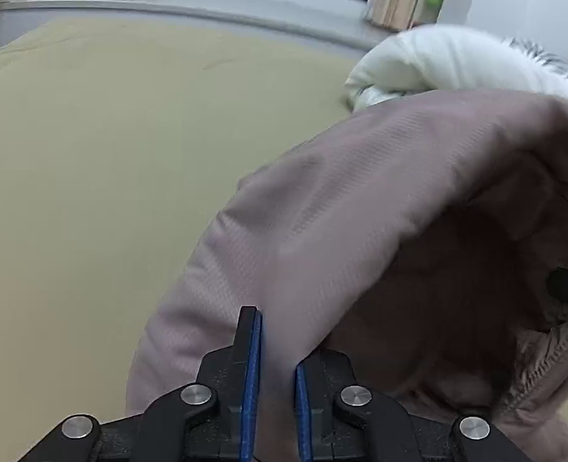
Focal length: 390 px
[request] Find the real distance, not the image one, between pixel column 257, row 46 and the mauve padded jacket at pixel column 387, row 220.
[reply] It comes to 1110 millimetres.
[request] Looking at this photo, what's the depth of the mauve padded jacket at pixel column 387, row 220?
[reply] Approximately 100 millimetres.
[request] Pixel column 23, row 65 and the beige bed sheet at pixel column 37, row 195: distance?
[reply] About 500 millimetres apart.
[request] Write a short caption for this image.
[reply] Robot gripper handling a mauve jacket
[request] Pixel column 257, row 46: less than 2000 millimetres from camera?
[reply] Yes
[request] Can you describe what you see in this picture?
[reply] My black gripper, with blue-edged fingers, is at a dusty mauve padded garment above a beige surface, with puffy white bedding in the background.
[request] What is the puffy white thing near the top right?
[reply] It looks like a pillow or a bundled piece of white bedding.
